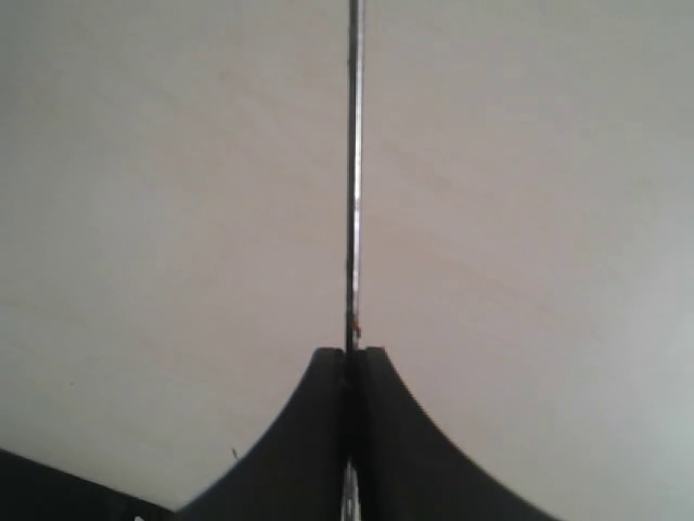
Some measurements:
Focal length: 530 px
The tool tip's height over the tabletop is 127 millimetres.
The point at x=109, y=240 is 0 millimetres above the tabletop.
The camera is 239 millimetres above the tabletop.
